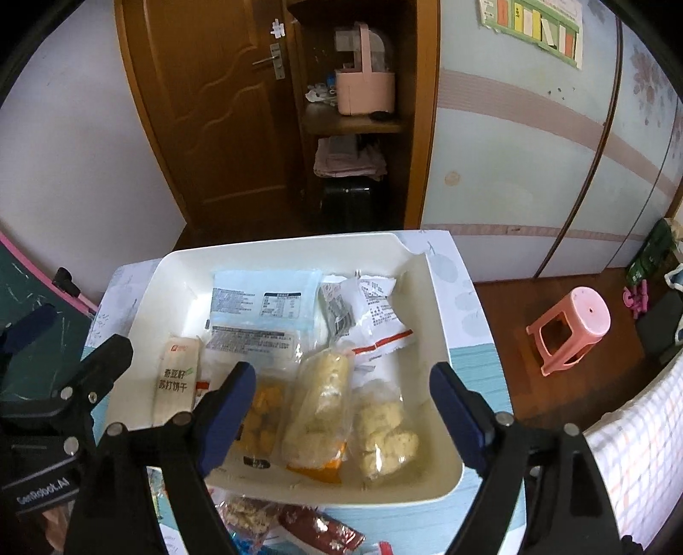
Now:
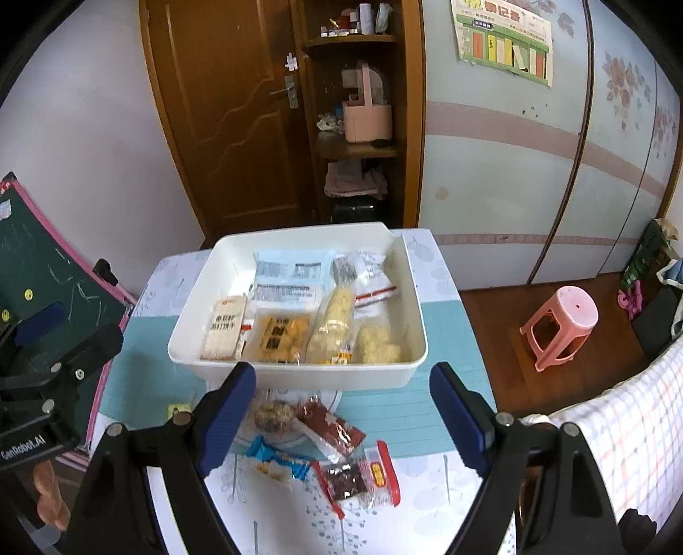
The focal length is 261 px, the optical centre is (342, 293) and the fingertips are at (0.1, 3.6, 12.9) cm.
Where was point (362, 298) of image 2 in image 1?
[362, 352]
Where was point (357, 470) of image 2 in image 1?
out of view
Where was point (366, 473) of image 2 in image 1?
out of view
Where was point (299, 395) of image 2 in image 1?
[276, 501]
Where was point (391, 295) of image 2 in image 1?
[404, 344]
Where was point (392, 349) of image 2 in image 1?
[405, 440]
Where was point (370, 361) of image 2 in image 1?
[374, 467]
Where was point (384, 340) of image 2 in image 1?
[394, 426]
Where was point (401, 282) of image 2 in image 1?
[421, 329]
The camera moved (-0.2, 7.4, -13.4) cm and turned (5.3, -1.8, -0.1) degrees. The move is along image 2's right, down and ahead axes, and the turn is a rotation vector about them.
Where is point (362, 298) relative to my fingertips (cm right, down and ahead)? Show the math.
Match in image 1: (362, 352)
Lens distortion: small
With the camera's turn undone = (362, 352) rotated by (-5.3, 1.8, 0.1) degrees = (371, 378)
Shift in y = 378 - 298 = 80 px
Pixels from centre = 378 - 293 = 85 px
Depth = (focal length * move down - pixels from centre * move ahead) / shift = (261 * 7.4 - 85 * (-13.4)) / 80 = (1931.4 - (-1139)) / 80 = 3070.4 / 80 = 38.4 cm
Right of the camera = (x - centre x) * depth / focal length = (362 - 342) * 38.4 / 261 = 2.9 cm
Down from the camera = (y - centre y) * depth / focal length = (298 - 293) * 38.4 / 261 = 0.7 cm
From the fingertips = (right, down, depth) - fingertips = (2.9, 0.7, 38.4) - (0.1, 3.6, 12.9) = (2.8, -2.9, 25.5) cm
Is that point where the fingertips would close? no
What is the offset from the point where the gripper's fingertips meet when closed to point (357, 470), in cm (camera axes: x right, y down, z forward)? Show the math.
Match in image 1: out of view, so can't triangulate
Depth ≈ 23.3 cm
Right of the camera ≈ 1.6 cm
Down from the camera ≈ 18.9 cm
From the fingertips = (right, down, depth) - fingertips = (1.6, 18.9, 23.3) - (0.1, 3.6, 12.9) = (1.5, 15.3, 10.4) cm
Is that point where the fingertips would close? no
